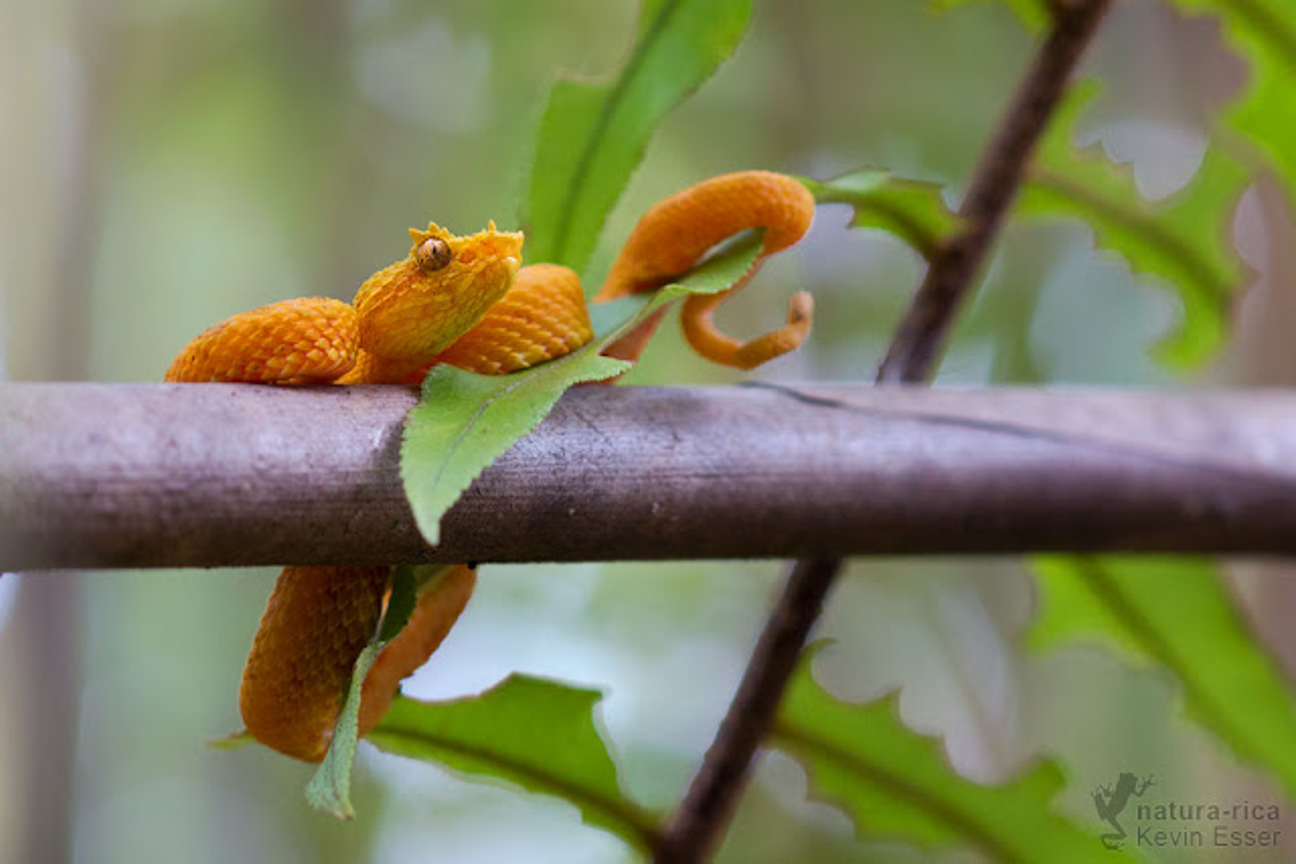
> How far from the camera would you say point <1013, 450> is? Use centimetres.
I'd estimate 32.3 centimetres.
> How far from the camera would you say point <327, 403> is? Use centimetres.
I'd estimate 26.9 centimetres.
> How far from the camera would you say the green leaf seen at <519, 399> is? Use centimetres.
I'd estimate 27.1 centimetres.
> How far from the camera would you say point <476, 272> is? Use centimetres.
I'd estimate 28.0 centimetres.
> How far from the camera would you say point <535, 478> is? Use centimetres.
I'd estimate 27.2 centimetres.
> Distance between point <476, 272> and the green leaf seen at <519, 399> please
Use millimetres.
They're about 27 millimetres apart.
